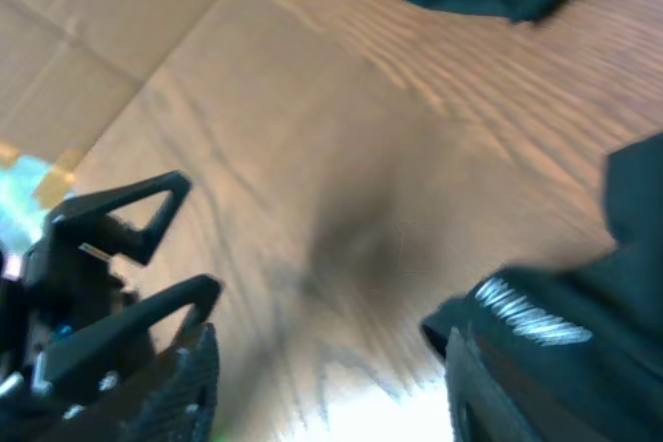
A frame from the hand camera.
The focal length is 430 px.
[request] Operator question: is the black fabric at (659, 381) on the right of the gripper? Reply YES or NO.
[reply] YES
[request] Operator question: is the white logo at (538, 326) on the right of the gripper? Reply YES or NO.
[reply] YES
[request] How far ahead along the tool axis is the white logo at (538, 326) from the TCP? Use a full sentence.
[reply] For the fingertips to be even with the white logo at (538, 326), the arm must advance 0.130 meters.
[request] Robot, how far forward along the gripper's pointing direction is the black fabric at (659, 381) from your fingertips? Use a full sentence.
[reply] The black fabric at (659, 381) lies ahead of the gripper tips, along the gripper axis, by 0.089 meters.
